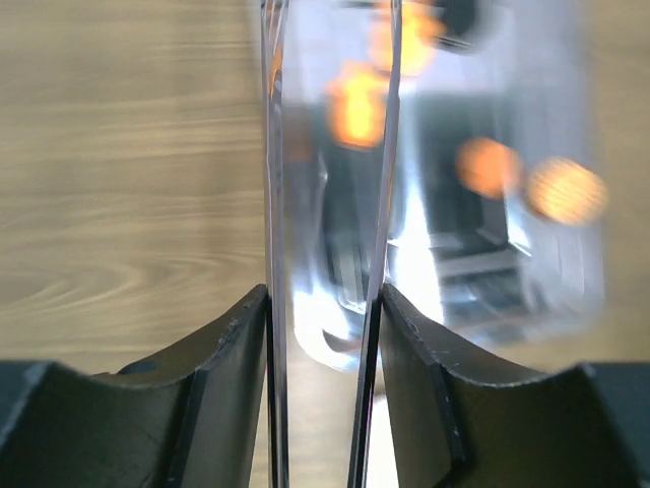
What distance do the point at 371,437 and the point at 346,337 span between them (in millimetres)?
87

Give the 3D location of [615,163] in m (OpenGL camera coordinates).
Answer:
(0.254, 0.074, -0.347)

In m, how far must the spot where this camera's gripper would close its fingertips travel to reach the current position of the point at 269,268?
0.167

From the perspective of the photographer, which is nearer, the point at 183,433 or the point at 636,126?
the point at 183,433

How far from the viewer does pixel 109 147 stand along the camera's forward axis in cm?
29.7

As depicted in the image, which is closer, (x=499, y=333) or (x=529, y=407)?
(x=529, y=407)

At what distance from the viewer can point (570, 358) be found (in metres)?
0.347

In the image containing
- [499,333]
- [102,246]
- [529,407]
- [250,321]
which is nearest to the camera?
[529,407]

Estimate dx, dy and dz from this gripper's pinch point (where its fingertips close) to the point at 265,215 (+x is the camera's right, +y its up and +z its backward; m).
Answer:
(-0.047, 0.043, -0.162)

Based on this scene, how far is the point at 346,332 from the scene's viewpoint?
321 millimetres

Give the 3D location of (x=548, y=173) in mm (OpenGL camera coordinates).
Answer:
(181, 61, -323)

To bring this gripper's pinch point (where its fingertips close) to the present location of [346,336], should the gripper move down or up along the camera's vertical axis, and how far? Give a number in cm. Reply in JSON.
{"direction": "down", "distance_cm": 5.4}

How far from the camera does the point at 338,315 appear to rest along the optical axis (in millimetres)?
320

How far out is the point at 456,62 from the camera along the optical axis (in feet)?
1.072

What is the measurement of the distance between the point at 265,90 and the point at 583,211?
27.6 centimetres

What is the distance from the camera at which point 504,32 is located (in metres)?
0.331

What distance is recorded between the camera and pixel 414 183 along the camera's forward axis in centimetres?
32.5

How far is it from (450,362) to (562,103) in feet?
1.131

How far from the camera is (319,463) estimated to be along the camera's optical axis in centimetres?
32.3

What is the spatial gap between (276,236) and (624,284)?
310 mm

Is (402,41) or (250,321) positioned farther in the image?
(402,41)

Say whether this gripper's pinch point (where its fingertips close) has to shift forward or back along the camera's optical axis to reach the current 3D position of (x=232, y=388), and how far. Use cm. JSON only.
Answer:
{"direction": "back", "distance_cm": 5.7}

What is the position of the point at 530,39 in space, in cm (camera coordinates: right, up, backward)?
(17.2, 17.6, -33.3)

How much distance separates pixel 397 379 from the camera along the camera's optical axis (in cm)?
10.9

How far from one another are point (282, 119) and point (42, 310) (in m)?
0.232

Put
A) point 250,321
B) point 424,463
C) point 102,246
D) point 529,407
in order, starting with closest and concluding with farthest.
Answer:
point 529,407, point 424,463, point 250,321, point 102,246

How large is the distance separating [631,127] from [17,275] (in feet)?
1.700
